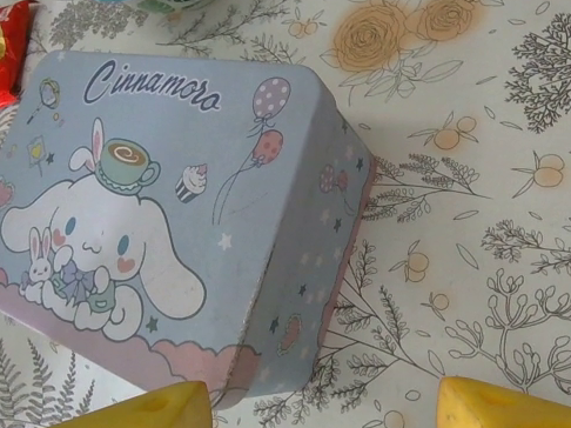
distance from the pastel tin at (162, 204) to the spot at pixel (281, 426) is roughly 12 cm
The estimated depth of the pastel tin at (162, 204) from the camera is 18 cm.
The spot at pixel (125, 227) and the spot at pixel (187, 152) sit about 4 cm from each other.
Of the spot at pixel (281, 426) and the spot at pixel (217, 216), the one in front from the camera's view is the spot at pixel (217, 216).
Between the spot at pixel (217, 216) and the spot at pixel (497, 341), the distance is 12 cm.
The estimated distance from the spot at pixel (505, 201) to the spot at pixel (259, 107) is 11 cm.
